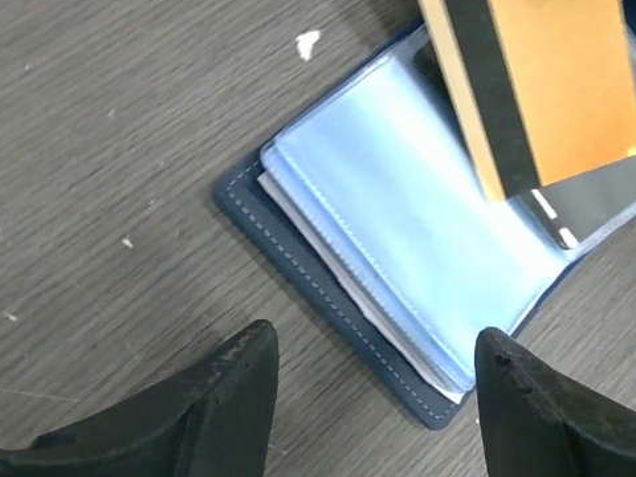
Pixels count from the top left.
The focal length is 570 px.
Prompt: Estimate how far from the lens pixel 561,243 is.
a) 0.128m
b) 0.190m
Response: b

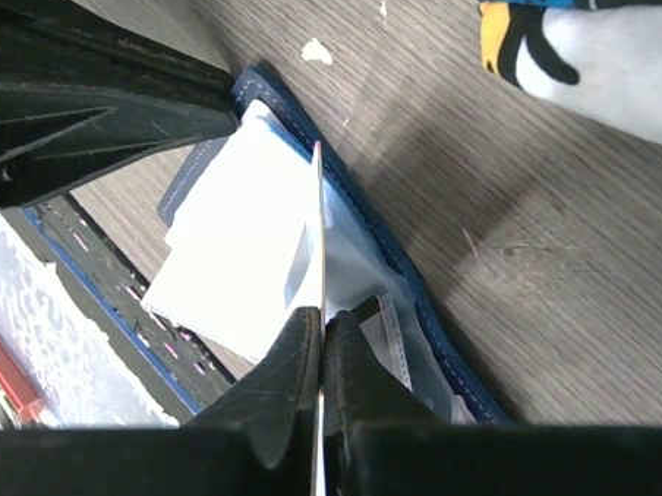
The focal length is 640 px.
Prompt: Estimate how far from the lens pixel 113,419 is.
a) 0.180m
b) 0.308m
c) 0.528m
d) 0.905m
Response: c

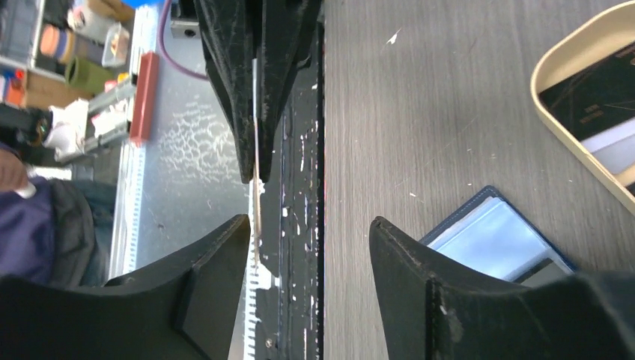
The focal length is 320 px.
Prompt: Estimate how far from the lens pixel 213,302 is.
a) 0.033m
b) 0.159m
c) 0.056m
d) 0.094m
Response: d

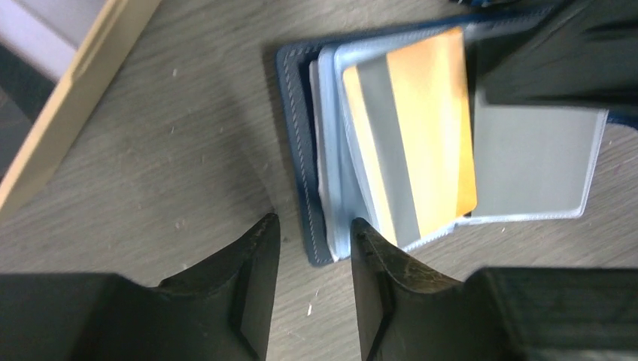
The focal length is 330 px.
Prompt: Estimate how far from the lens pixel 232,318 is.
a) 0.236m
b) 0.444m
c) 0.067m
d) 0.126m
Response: c

